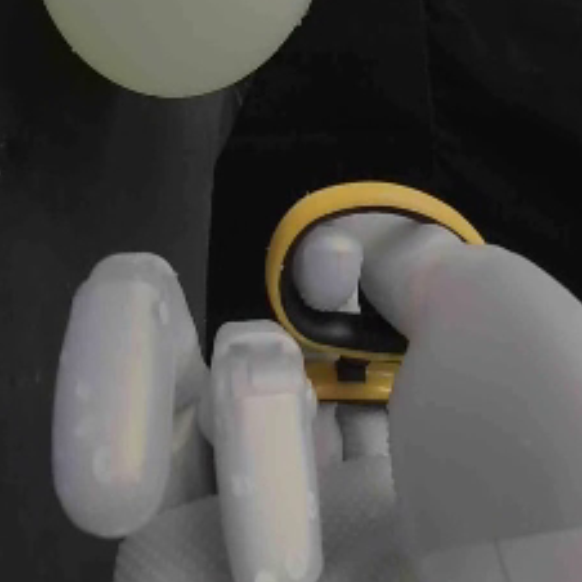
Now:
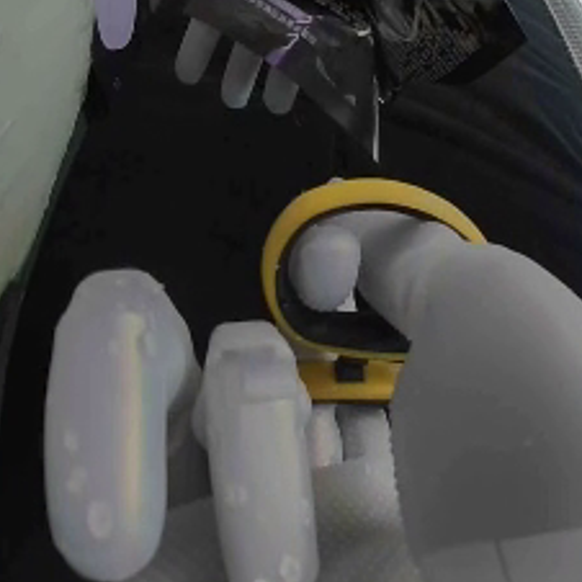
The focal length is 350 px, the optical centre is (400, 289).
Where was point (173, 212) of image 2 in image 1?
[295, 85]
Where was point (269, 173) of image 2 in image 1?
[370, 35]
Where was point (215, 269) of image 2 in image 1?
[338, 120]
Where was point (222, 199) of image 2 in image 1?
[334, 65]
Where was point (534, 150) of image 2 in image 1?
out of view
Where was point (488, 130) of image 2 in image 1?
out of view
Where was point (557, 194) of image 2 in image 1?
out of view
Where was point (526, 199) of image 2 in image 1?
out of view
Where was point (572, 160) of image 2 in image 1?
out of view
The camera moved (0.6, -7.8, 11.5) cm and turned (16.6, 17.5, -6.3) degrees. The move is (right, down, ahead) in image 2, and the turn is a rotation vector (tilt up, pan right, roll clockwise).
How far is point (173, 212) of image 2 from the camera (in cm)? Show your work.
In image 1: (295, 85)
Lens distortion: too large to triangulate
Estimated depth ~ 56.0 cm
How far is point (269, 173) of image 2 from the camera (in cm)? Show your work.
In image 1: (370, 35)
Lens distortion: too large to triangulate
Estimated depth ~ 67.8 cm
